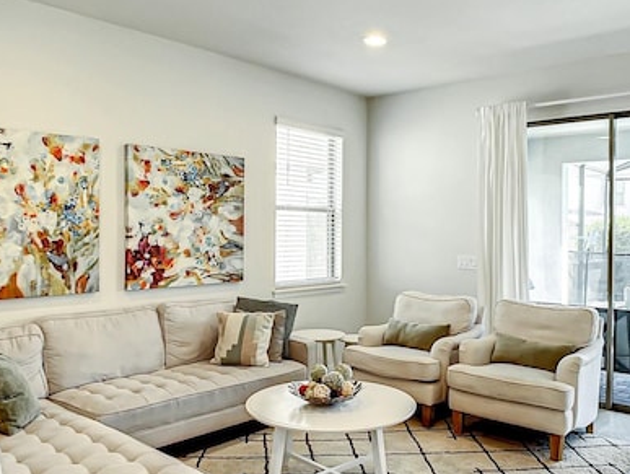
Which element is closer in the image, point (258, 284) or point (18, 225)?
point (18, 225)

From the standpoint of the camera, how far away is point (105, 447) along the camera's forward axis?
2503 millimetres

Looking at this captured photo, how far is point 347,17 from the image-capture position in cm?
365

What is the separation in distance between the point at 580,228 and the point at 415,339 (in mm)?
1675

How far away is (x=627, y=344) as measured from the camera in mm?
4401

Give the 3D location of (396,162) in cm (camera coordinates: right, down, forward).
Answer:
(81, -74, 568)

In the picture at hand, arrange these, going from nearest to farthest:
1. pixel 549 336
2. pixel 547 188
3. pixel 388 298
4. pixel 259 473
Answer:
pixel 259 473, pixel 549 336, pixel 547 188, pixel 388 298

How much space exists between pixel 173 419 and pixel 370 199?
128 inches

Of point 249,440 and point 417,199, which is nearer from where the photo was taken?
point 249,440

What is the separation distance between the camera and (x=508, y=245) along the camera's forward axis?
4.75 meters

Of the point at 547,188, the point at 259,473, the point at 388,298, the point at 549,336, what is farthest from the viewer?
the point at 388,298

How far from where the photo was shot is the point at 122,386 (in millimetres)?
3416

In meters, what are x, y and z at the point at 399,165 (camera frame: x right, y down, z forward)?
(0.84, -0.70, 5.65)

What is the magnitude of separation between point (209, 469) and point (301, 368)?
1.02 metres

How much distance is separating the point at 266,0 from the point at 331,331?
2605 millimetres

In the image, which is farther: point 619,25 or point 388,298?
point 388,298

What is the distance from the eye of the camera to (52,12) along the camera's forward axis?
3657 millimetres

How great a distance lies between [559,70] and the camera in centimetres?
462

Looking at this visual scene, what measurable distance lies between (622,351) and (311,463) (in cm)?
285

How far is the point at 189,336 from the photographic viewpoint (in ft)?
13.3

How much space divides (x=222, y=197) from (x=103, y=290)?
1.13 metres

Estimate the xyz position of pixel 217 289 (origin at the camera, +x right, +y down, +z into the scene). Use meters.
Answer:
(-0.76, 0.41, 4.57)

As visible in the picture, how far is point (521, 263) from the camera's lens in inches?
184
